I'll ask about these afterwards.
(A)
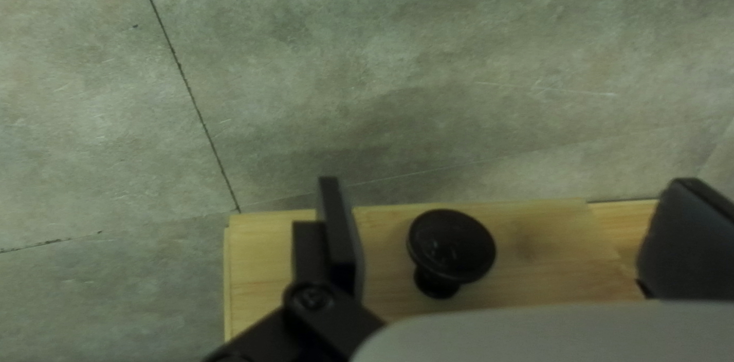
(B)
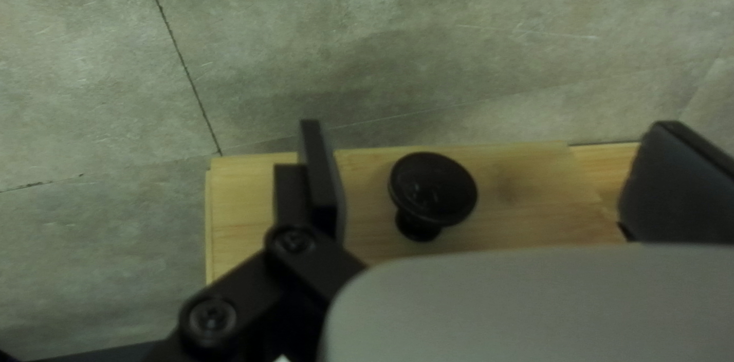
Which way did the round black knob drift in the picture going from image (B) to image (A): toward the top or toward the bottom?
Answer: Toward the bottom
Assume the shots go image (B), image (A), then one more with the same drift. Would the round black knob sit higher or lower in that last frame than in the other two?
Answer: Lower
